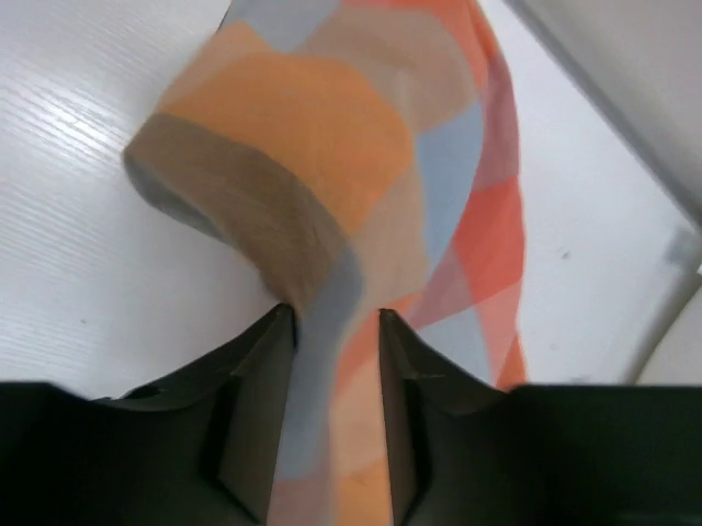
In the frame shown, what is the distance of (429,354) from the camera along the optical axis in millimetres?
98

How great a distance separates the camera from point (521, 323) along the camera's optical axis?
50.1cm

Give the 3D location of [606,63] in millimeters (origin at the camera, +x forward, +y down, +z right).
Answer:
(416, -200, 249)

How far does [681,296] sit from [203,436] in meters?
0.762

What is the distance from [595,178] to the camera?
1.597 feet

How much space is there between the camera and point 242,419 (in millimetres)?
76

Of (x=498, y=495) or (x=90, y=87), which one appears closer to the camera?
(x=498, y=495)

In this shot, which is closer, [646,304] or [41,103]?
[41,103]

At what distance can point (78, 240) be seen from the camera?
294 mm

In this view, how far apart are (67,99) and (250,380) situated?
10.87 inches

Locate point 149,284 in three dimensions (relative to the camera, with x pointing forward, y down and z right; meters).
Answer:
(0.322, 0.013, -0.151)

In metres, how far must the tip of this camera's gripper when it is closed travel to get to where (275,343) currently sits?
0.045

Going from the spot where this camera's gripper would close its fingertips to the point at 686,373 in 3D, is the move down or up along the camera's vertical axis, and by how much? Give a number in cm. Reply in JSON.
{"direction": "down", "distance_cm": 12.1}

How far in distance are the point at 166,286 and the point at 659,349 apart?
2.163 feet

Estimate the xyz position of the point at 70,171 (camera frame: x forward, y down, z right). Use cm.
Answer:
(28.1, -6.3, -18.5)

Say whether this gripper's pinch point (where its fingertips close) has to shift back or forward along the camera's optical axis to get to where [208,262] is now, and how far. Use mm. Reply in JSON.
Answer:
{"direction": "forward", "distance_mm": 186}

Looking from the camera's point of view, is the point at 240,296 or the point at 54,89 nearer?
the point at 54,89

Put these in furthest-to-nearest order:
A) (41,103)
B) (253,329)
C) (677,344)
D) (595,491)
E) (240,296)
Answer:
(677,344) → (240,296) → (41,103) → (253,329) → (595,491)

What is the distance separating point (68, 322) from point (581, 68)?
518mm

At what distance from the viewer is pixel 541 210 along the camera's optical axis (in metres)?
0.465

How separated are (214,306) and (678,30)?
429 mm

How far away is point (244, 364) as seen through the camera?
9.0 cm

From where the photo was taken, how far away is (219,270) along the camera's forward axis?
34.0cm

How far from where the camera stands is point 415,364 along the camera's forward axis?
9.2cm

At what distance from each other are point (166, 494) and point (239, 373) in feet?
0.112

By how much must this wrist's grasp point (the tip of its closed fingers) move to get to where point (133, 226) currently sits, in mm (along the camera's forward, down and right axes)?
(157, -46, -150)

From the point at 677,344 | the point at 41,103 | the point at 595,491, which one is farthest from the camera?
the point at 677,344
